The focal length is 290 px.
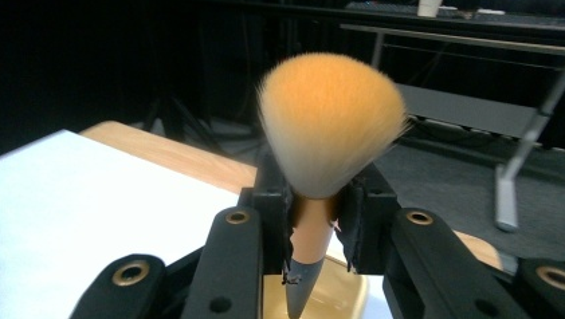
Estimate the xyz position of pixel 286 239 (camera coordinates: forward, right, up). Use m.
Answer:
(0.079, 0.001, -0.022)

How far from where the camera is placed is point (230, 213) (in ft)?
0.237

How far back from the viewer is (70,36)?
116.2cm

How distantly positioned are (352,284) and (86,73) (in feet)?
4.776

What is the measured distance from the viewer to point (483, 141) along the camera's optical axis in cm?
186.4

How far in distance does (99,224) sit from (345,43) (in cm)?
197.2

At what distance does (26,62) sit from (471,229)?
73.91 inches

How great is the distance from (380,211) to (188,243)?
0.352 meters

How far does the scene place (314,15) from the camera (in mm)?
982

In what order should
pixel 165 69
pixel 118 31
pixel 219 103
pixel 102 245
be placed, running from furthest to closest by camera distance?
pixel 219 103 > pixel 165 69 > pixel 118 31 > pixel 102 245

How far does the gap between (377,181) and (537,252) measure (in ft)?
5.032

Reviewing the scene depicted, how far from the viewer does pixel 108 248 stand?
14.54 inches

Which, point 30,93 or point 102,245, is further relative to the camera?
point 30,93

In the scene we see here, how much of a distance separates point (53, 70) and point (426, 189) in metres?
1.735

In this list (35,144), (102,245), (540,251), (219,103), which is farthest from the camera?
(219,103)

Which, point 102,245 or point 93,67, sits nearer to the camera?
point 102,245

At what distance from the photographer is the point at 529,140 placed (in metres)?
1.332

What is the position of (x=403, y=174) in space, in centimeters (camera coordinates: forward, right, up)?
(157.1, 65.3, -8.4)

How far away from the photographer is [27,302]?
311 millimetres

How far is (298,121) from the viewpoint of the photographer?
6.8cm

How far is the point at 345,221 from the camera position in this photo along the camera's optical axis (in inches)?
3.43

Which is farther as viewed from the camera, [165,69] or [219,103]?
[219,103]

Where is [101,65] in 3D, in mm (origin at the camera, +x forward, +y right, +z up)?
(1317, -823, 430)
